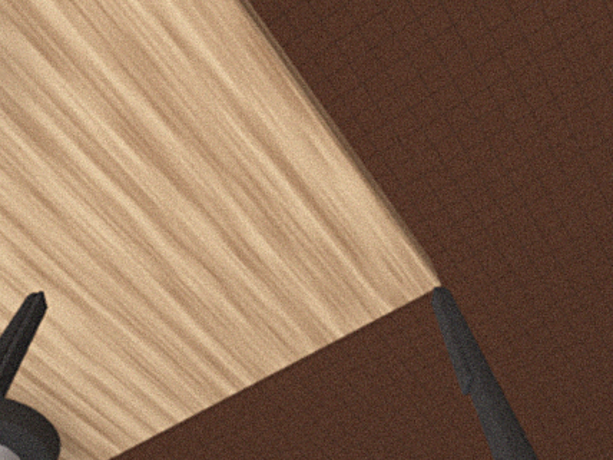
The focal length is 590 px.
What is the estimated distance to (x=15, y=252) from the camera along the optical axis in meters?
0.344

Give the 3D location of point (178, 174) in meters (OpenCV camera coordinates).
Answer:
(-0.071, -0.031, 0.322)

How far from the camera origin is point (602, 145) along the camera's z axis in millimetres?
1044

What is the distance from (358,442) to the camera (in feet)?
4.711

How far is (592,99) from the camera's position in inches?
39.16

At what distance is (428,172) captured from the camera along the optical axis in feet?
3.452

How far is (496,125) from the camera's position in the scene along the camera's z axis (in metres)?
1.010

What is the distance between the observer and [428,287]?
377 millimetres

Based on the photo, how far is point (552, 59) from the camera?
951 millimetres

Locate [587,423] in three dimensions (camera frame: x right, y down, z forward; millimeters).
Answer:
(648, 441, 1445)

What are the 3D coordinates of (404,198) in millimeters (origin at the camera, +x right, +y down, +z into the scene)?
(177, -59, 1078)

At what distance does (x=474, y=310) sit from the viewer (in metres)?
1.235
